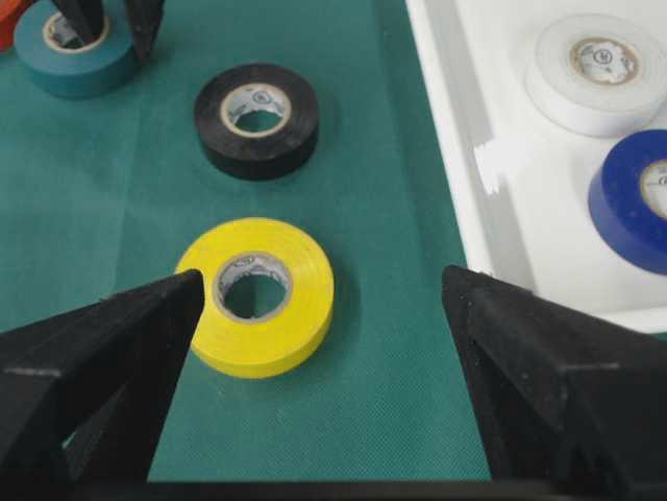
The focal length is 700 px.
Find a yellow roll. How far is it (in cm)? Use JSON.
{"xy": [282, 334], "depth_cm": 31.2}
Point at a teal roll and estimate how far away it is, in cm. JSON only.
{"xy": [78, 68], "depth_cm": 40.5}
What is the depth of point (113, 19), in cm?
42.1
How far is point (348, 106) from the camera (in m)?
0.402
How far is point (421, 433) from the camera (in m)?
0.310
